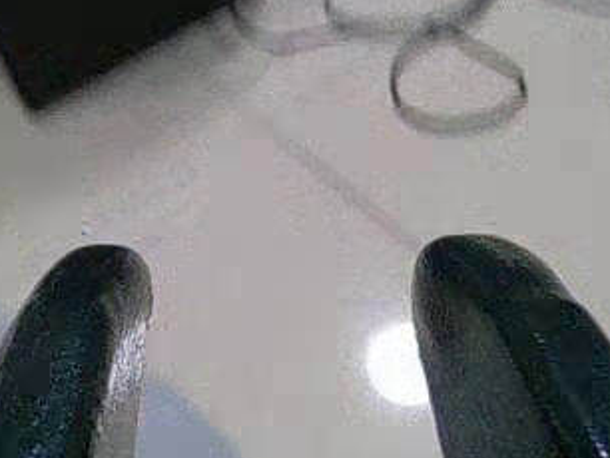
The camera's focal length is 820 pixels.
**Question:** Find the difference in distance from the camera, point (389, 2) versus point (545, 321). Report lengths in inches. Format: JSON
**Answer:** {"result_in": 39.0}

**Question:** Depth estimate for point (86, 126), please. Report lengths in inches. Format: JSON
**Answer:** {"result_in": 39.0}

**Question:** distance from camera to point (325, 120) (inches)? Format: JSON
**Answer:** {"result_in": 37.3}

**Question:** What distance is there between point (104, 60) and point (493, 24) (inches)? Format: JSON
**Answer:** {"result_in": 19.2}

